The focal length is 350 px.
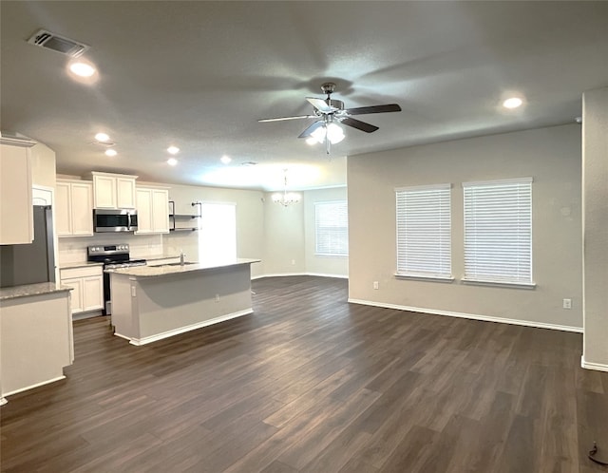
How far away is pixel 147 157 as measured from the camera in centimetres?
573

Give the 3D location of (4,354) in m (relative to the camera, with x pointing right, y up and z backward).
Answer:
(-2.70, -1.06, -3.15)

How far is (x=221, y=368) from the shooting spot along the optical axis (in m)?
3.69

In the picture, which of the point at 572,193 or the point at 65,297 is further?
the point at 572,193

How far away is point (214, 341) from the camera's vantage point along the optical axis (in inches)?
180

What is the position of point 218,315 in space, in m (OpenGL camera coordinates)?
(-1.36, -1.25, -5.52)

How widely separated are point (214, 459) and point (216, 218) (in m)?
7.44

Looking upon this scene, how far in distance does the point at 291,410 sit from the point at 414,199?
13.5 feet

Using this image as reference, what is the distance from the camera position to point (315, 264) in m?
10.2

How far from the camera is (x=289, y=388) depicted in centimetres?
321

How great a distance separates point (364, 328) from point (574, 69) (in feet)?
12.1

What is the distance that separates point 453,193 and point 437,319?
1974mm

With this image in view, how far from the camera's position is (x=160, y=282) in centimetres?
475

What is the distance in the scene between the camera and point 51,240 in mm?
4379

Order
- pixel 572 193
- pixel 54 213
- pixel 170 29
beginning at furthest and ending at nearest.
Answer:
1. pixel 54 213
2. pixel 572 193
3. pixel 170 29

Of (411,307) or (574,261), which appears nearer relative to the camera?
(574,261)

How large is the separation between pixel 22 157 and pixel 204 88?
186 cm

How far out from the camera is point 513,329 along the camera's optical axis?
190 inches

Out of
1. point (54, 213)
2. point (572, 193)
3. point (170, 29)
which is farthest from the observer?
point (54, 213)

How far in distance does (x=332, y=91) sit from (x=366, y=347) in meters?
2.91

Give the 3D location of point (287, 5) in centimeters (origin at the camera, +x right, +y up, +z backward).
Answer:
(-9, 128, -194)

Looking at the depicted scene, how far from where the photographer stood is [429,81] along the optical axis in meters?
3.06

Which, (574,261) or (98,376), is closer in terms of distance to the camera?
(98,376)
